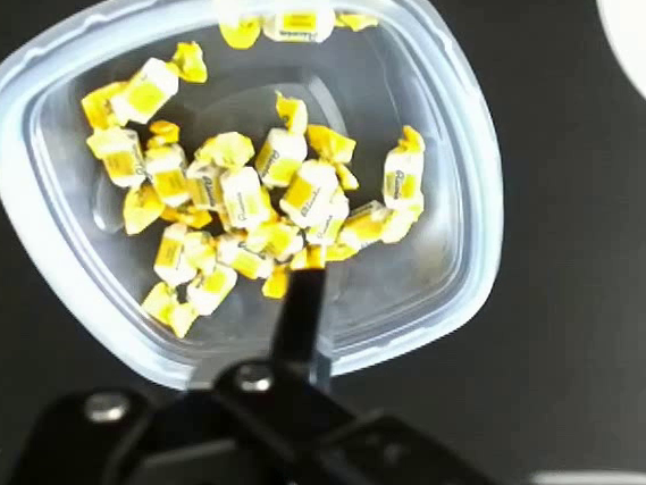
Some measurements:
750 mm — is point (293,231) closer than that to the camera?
yes
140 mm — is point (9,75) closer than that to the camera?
no
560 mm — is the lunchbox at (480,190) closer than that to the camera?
yes
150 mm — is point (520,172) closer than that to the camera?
no
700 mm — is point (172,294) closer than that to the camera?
yes
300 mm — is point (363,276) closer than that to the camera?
no
